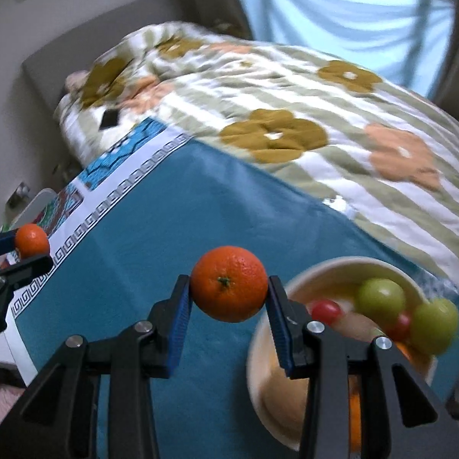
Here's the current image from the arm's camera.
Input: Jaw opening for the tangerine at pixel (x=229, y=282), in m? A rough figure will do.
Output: around 0.04 metres
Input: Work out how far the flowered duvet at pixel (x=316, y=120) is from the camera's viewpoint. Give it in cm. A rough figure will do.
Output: around 61 centimetres
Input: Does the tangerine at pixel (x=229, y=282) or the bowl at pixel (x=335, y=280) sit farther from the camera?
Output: the bowl
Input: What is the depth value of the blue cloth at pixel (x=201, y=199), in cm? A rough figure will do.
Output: around 30 centimetres
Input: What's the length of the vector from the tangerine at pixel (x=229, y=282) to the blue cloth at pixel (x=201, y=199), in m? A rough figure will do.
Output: around 0.21 metres
